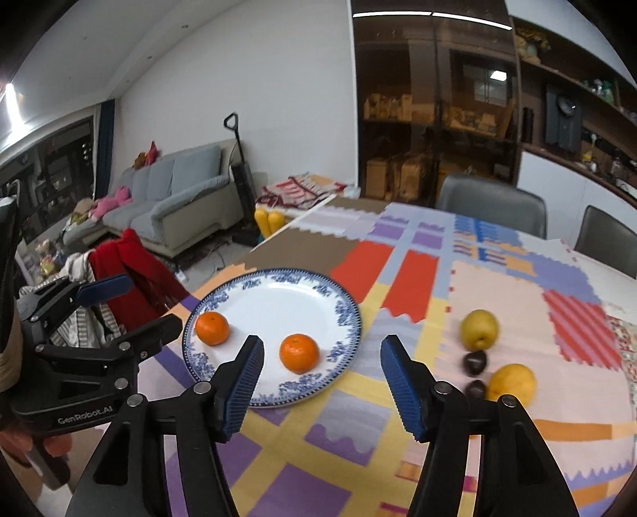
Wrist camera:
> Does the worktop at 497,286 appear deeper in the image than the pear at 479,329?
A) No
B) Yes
B
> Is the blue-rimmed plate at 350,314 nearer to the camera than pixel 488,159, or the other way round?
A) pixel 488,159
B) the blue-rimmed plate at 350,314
B
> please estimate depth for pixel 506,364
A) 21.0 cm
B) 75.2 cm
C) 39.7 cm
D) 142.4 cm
A
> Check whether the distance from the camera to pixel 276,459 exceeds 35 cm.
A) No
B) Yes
A
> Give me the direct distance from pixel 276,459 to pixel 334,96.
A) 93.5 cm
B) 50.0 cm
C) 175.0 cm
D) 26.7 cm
C
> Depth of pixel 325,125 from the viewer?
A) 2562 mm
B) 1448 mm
B
